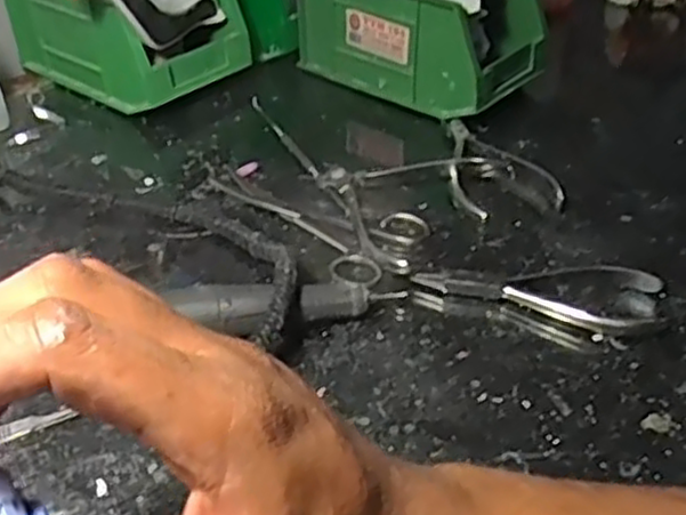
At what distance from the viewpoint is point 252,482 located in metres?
0.184

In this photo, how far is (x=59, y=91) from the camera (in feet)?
2.090

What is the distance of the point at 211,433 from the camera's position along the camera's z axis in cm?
17.9

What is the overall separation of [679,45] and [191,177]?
20.08 inches

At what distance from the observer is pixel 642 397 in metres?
0.370

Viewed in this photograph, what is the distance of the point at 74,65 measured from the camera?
2.020 ft

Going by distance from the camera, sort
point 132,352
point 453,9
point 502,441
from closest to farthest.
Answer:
1. point 132,352
2. point 502,441
3. point 453,9

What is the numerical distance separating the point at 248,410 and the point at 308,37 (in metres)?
0.504

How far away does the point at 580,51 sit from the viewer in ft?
2.804

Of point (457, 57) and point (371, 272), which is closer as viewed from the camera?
point (371, 272)

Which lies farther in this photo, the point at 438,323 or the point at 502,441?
the point at 438,323

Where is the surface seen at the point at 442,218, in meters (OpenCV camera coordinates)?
(0.060, -0.024, 0.495)

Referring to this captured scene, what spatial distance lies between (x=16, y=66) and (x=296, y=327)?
0.405m

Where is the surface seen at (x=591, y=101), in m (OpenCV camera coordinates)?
(0.263, -0.165, 0.862)

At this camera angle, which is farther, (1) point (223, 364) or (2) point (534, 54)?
(2) point (534, 54)

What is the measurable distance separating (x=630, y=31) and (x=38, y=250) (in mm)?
599

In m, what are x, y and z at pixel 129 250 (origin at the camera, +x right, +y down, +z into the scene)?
(-0.121, -0.004, 0.463)

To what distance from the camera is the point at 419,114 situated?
0.599 meters

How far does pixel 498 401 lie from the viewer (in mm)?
370

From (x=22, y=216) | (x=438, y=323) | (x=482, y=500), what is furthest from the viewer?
(x=22, y=216)

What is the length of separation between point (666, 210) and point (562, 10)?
357 millimetres

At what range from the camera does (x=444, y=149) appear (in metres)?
0.570

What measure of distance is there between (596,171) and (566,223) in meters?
0.067
